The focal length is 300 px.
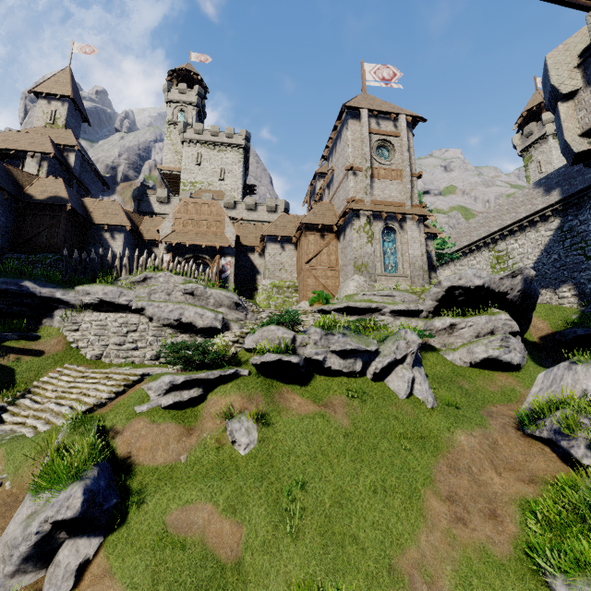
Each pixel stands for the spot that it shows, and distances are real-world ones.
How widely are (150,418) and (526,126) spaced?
67848mm

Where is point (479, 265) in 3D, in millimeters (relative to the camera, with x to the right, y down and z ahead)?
(19453, -3169, 31203)

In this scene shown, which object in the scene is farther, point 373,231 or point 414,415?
point 373,231

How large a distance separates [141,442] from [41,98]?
41.7 meters

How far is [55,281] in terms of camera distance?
15.8 metres

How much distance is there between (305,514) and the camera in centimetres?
761

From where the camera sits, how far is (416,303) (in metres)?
19.2

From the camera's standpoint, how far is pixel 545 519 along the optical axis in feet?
23.6

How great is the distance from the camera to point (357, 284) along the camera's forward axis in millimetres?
20938

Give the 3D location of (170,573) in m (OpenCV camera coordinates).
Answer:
(-2.64, 5.87, 6.23)

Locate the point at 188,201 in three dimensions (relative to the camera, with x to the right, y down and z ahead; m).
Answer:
(-9.59, -8.43, 26.56)

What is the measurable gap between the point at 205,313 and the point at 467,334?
48.1 ft

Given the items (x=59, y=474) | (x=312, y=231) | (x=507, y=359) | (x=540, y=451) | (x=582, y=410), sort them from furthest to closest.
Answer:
1. (x=312, y=231)
2. (x=507, y=359)
3. (x=540, y=451)
4. (x=582, y=410)
5. (x=59, y=474)

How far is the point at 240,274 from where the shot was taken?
1150 inches

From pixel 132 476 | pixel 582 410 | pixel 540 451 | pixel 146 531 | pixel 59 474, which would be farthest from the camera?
pixel 540 451

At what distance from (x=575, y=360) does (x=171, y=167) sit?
5584 cm

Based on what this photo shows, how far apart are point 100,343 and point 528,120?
241 ft

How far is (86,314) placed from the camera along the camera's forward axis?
15.8 m

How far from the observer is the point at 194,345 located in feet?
35.6

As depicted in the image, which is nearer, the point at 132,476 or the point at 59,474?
the point at 59,474

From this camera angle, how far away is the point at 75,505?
6.22 meters

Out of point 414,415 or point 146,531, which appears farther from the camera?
point 414,415

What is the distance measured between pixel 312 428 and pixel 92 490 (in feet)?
19.9
